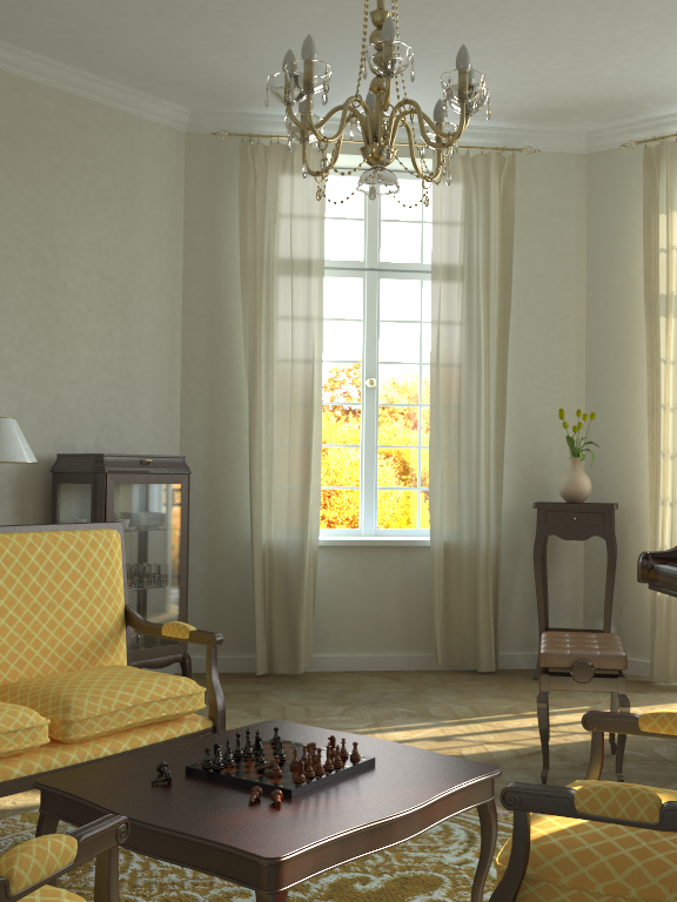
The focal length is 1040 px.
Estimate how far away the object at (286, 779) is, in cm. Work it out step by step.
Endpoints: (186, 773), (375, 759)
True span: about 51.0 cm
Span in pixels = sqrt((375 - 186)^2 + (773 - 759)^2) = 190 px
Distance from the camera = focal length * true span / span in pixels = 1040 * 51.0 / 190 = 279.2 cm
